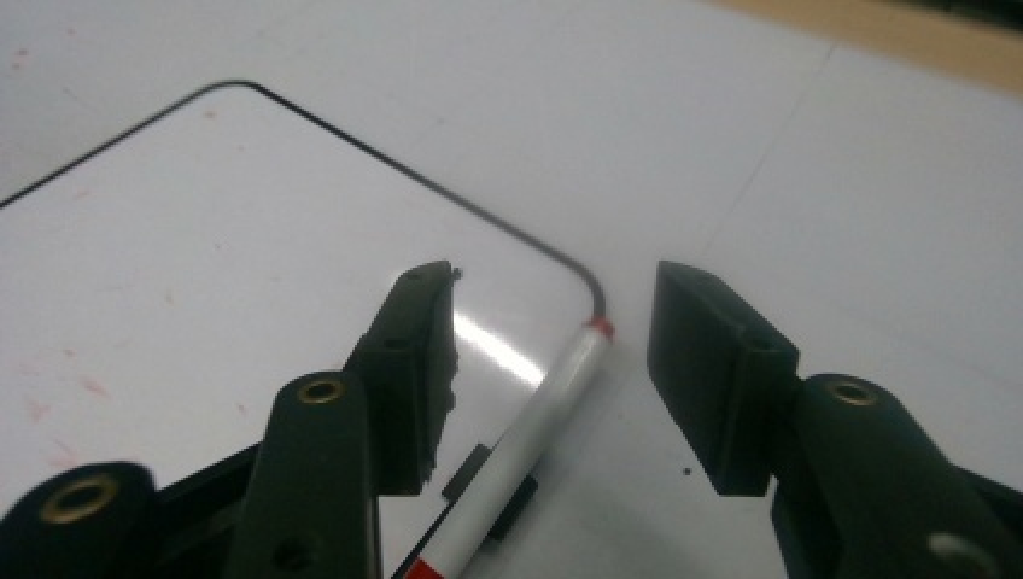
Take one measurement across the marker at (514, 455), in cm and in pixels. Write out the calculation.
Real size: about 1.1 cm
Endpoints: (497, 443), (532, 467)
Apparent size = sqrt((532 - 497)^2 + (467 - 443)^2) = 42 px
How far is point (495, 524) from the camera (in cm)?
13.0
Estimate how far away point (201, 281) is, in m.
0.171
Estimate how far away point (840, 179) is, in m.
0.199
